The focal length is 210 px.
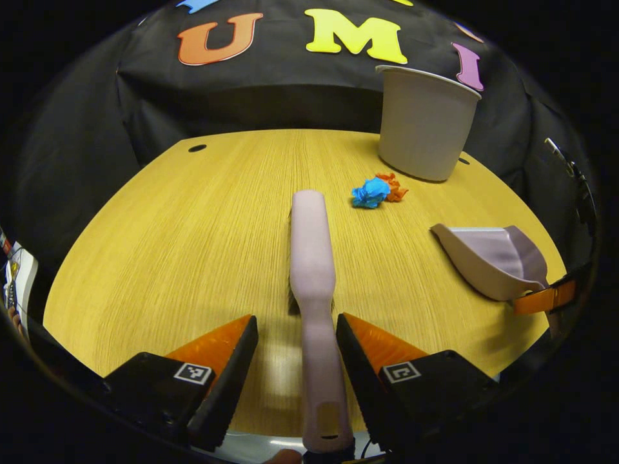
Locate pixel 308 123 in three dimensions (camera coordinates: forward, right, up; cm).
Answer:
(54.6, 0.0, 37.9)

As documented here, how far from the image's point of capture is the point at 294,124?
21.51 inches

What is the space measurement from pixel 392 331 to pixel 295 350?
9.0 cm

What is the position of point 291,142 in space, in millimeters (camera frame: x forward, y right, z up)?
(455, -43, 251)

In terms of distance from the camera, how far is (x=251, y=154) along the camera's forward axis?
398 mm

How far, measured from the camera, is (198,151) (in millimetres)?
419

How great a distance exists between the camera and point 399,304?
180 mm

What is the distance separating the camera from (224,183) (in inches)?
12.50

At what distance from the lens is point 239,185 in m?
0.314

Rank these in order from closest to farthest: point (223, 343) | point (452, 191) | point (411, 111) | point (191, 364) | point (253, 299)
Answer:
point (191, 364) → point (223, 343) → point (253, 299) → point (411, 111) → point (452, 191)

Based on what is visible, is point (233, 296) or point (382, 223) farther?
point (382, 223)

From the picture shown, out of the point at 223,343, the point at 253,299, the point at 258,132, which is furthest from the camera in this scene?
the point at 258,132

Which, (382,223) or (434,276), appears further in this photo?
(382,223)

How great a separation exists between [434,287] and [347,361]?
0.156m

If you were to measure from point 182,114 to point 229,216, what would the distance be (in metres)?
0.568

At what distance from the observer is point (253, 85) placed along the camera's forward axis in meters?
0.437

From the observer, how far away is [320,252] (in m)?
0.163

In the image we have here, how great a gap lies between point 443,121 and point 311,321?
0.385m

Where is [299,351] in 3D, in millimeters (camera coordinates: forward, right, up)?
(144, -7, -114)

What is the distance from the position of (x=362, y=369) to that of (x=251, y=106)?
684 millimetres

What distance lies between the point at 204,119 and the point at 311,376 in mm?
739

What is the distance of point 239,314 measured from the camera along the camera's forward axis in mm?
167

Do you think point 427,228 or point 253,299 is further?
point 427,228
